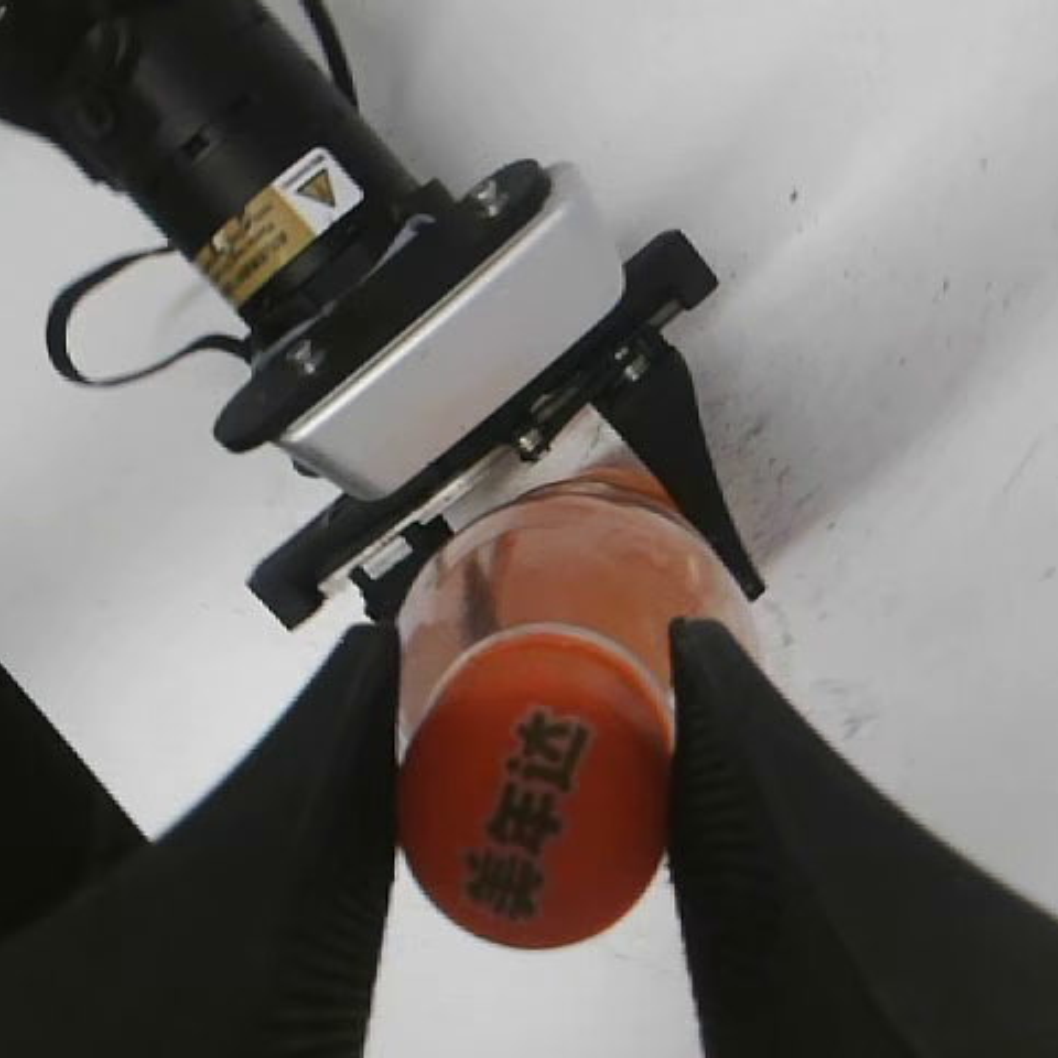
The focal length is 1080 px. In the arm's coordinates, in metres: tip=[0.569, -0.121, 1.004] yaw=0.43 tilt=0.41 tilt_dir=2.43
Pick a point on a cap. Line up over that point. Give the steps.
Cap: at (530, 818)
Spot straight below the gripper: (539, 716)
Error right in the image ≈ 0.003 m
Error up in the image ≈ -0.003 m
Image right, in the arm's axes = (cos(yaw), sin(yaw)) = (cos(0.43), sin(0.43)) = (0.909, 0.417)
Image up, in the arm's axes = (-sin(yaw), cos(yaw)) = (-0.417, 0.909)
Move = error right * image right + error up * image up = 0.003 * (0.909, 0.417) + (-0.003) * (-0.417, 0.909) = (0.004, -0.001) m
New position = tip + move = (0.569, -0.121) + (0.004, -0.001) = (0.573, -0.122) m
Distance to move = sqrt(0.004^2 + (-0.001)^2) = 0.004 m
Lined up already (within 0.02 m)? 0.004 < 0.02, so yes
